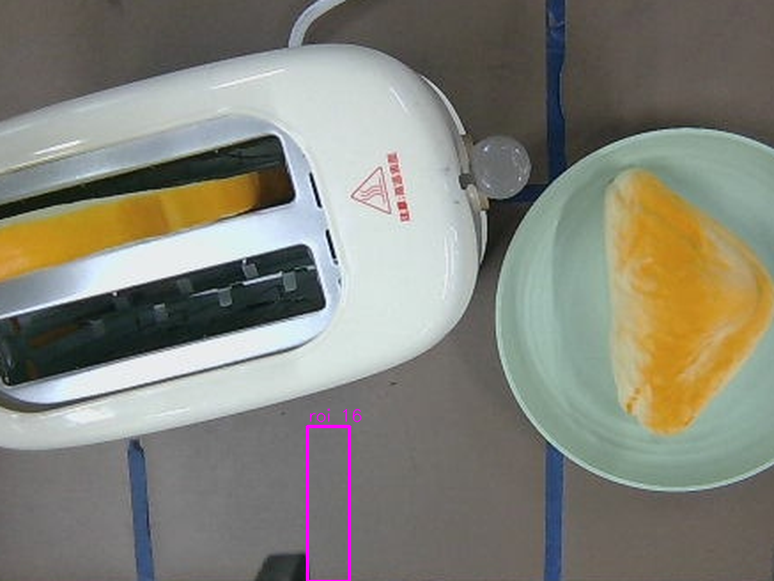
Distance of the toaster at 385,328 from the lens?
Approximately 0.305 meters.

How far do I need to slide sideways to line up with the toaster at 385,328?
0.046 meters left.

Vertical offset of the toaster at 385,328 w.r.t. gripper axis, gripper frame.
0.022 meters up.

